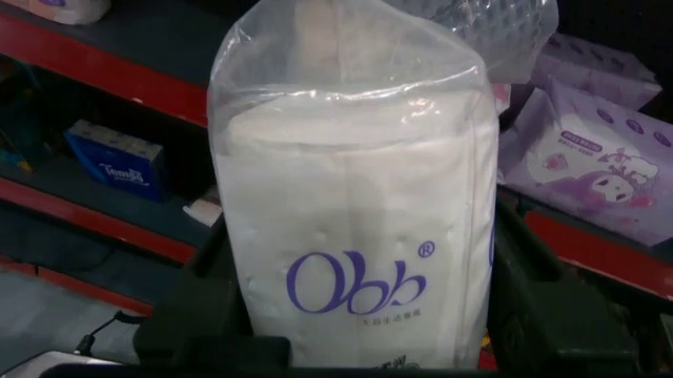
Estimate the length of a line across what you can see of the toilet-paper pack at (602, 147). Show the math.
Real size ≈ 12.4 cm
Edges: (574, 216), (620, 106)
Size in pixels = √((620 − 574)² + (216 − 106)²) = 119 px
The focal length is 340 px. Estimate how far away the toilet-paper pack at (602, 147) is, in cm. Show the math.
Distance from the camera = focal length × real size / size in pixels = 340 × 12.4 / 119 = 35.4 cm
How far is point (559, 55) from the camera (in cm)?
41.5
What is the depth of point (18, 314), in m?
0.923
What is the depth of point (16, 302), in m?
0.932
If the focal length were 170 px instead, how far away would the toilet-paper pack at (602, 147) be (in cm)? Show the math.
Distance from the camera = focal length × real size / size in pixels = 170 × 12.4 / 119 = 17.7 cm
